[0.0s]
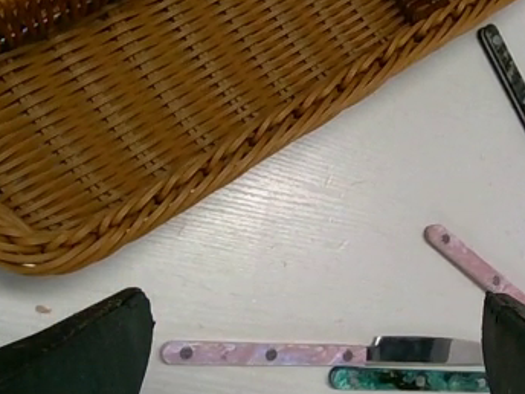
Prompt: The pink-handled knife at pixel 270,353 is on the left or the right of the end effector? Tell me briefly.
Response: Left.

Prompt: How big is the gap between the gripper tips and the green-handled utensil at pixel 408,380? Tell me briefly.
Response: Looks like 0.228 m.

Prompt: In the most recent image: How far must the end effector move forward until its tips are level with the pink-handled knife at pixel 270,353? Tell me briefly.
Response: Approx. 0.077 m.

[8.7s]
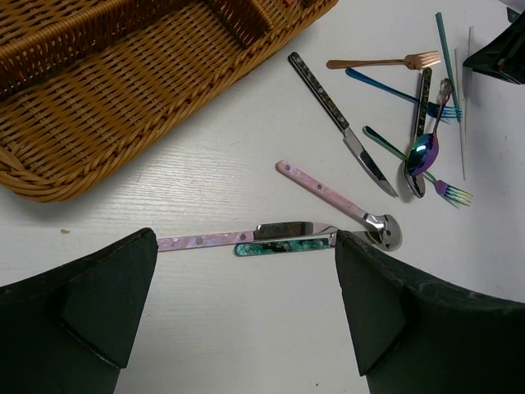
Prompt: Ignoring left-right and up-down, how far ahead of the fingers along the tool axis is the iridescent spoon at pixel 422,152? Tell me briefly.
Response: About 0.255 m along the axis.

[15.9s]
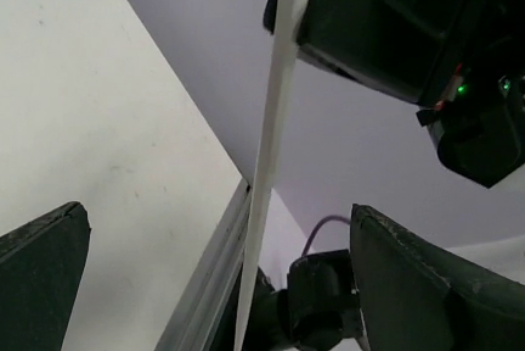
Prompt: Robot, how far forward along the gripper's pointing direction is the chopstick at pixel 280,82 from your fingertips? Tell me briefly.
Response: 0.016 m from the fingertips.

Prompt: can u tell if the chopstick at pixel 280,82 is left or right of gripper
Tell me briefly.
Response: For the chopstick at pixel 280,82, it's right.

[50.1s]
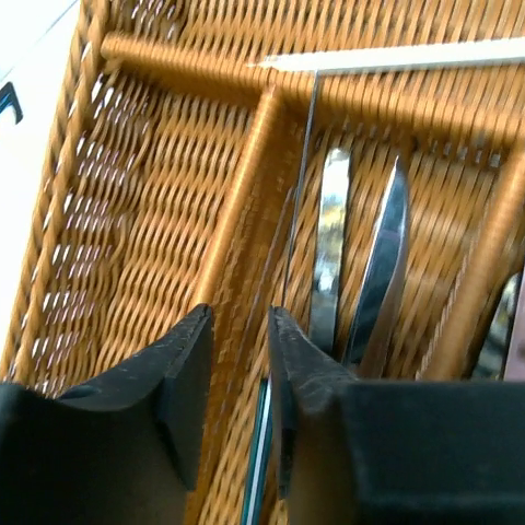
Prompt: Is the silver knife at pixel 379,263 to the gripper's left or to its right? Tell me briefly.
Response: That's right.

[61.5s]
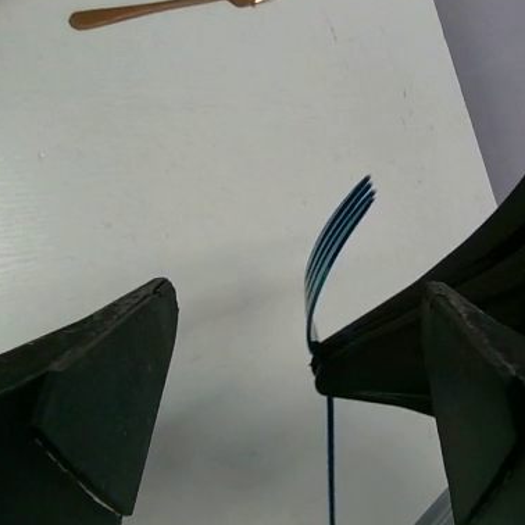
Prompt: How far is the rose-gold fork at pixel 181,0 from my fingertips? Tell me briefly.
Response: roughly 0.346 m

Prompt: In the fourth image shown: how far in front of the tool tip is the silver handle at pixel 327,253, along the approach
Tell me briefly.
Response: That'd be 0.044 m.

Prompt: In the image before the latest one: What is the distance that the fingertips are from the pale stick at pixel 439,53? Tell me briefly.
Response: Something like 0.129 m.

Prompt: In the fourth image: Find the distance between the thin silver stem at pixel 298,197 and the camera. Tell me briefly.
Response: Estimated at 0.194 m.

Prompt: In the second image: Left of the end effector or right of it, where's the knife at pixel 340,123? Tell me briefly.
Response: Should be right.

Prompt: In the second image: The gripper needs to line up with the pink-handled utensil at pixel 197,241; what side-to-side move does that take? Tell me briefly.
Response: It comes to 0.053 m to the left.

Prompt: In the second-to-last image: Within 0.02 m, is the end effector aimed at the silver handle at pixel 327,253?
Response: Nope

